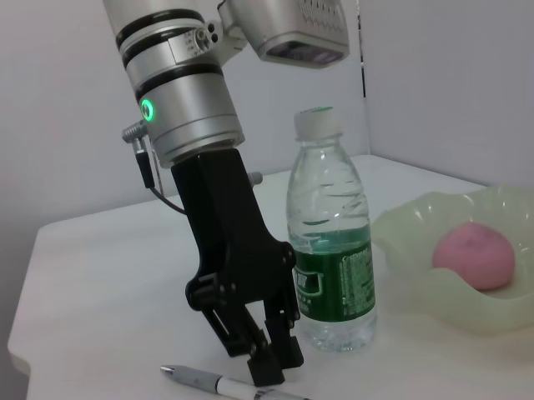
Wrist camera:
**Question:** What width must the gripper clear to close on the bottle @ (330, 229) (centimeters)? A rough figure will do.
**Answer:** ~6 centimeters

